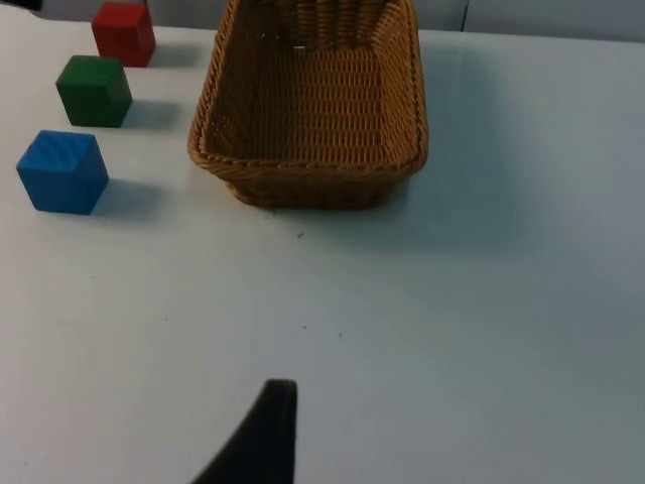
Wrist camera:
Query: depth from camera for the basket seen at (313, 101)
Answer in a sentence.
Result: The distance from the camera to the basket seen at (313, 101) is 63.7 cm.
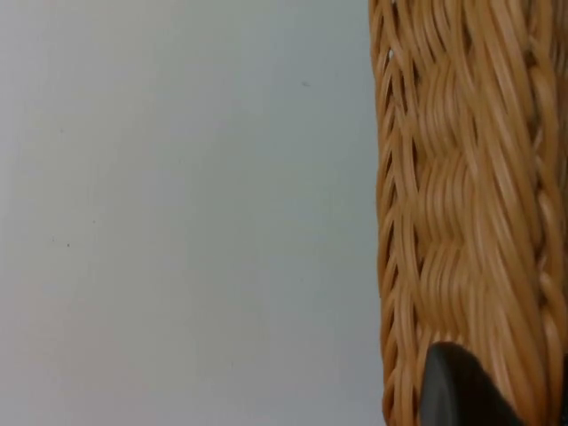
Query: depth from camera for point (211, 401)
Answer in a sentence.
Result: The distance from the camera to point (211, 401) is 28.1 cm.
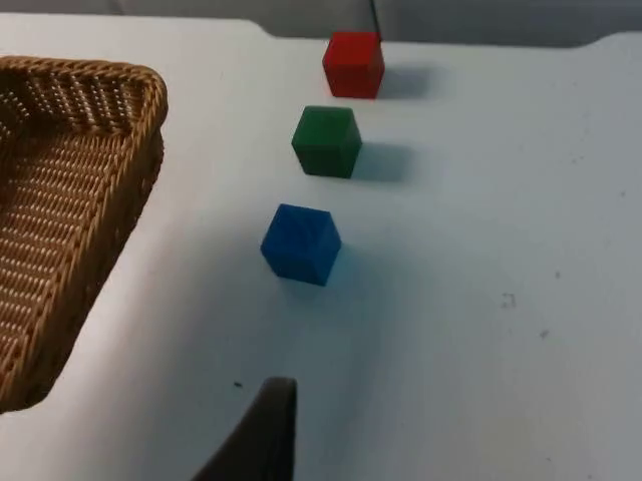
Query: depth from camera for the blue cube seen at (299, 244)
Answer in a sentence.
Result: The distance from the camera to the blue cube seen at (299, 244) is 51.3 cm.
